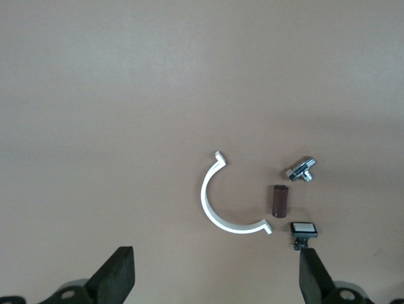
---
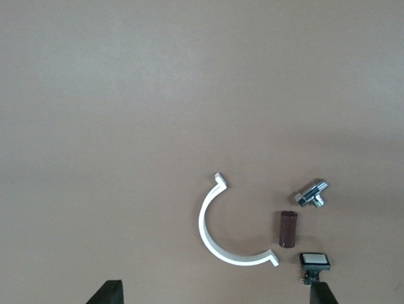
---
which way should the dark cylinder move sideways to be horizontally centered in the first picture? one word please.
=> left
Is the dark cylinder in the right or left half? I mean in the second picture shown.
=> right
